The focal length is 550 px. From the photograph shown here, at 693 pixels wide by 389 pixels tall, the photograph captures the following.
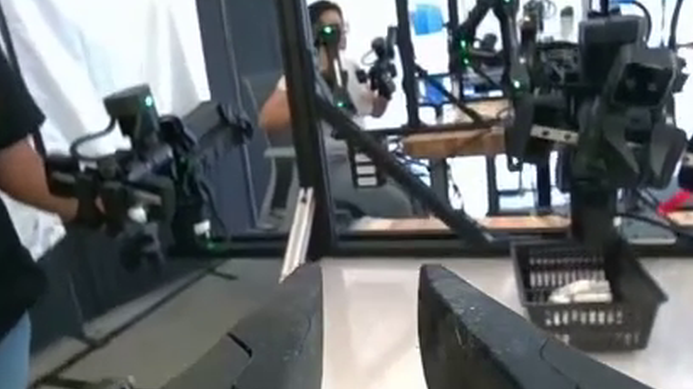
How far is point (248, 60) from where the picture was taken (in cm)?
381.4

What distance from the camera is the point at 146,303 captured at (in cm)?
309.2

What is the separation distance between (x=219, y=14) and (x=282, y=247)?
315.2 centimetres

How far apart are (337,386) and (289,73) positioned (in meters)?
0.424

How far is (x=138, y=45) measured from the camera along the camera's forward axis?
9.873 feet

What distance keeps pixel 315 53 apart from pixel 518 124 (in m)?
0.324

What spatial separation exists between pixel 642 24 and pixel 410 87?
1688 mm

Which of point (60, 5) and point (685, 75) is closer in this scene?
point (685, 75)

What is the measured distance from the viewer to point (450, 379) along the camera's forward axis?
0.288ft

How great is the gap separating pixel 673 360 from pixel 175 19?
328.5 cm

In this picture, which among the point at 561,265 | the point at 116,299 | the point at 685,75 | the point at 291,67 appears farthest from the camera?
the point at 116,299

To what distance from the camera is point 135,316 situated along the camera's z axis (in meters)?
3.026

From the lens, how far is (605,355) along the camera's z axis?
476 millimetres

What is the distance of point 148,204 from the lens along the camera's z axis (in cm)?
76.3

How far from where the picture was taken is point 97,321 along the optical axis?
9.280ft

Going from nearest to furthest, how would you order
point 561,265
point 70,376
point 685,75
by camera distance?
point 685,75, point 561,265, point 70,376

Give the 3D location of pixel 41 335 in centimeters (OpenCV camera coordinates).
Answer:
(-145.3, 67.1, 256.9)

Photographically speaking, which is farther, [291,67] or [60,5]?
[60,5]

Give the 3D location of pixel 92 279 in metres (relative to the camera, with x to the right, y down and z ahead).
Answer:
(-1.321, 0.441, 2.826)

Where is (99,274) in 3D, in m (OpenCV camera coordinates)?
(-1.299, 0.419, 2.858)

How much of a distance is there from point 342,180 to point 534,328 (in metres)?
0.743

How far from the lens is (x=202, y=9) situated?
3.526 meters

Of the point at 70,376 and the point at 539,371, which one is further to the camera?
the point at 70,376
